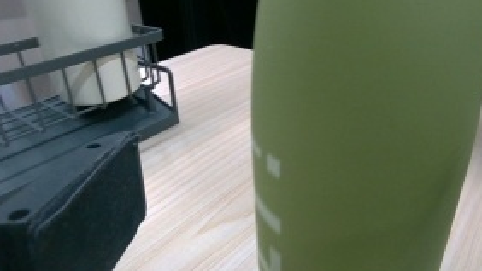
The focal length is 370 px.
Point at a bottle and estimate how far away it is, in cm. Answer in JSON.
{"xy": [370, 108], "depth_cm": 8.7}
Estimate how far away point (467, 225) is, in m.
0.26
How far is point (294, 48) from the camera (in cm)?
8.9
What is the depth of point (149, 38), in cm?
35.4
